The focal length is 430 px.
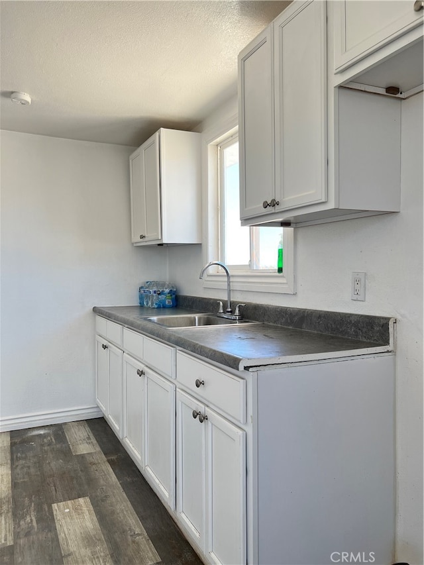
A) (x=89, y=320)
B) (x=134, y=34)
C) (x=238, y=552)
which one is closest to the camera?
(x=238, y=552)

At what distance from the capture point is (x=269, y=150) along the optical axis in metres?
1.74

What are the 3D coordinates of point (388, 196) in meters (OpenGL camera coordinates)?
(0.62, 0.30, -1.50)

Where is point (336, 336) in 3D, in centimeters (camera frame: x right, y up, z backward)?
(51, -22, -175)

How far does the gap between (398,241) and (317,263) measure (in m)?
0.45

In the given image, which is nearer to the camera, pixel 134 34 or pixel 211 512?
pixel 211 512

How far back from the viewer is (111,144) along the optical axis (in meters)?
3.54

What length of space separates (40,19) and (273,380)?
69.7 inches

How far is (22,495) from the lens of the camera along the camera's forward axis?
2.27 m

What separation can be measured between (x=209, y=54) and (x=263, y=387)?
1.68 metres

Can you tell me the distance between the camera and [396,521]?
5.13 feet

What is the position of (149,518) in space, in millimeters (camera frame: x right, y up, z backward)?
(-300, -1133, -2049)

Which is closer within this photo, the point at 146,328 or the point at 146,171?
the point at 146,328

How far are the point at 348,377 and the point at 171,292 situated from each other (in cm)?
211

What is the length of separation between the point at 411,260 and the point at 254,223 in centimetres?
70

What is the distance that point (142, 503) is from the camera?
7.17 ft

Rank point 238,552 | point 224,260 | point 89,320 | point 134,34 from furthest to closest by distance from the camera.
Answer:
point 89,320 → point 224,260 → point 134,34 → point 238,552

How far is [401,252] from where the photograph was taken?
1516 mm

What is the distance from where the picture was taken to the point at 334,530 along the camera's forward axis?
1.44 metres

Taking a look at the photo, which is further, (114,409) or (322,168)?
(114,409)

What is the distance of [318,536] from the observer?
1.40 meters

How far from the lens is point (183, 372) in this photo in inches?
71.1

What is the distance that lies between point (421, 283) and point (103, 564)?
5.40 feet
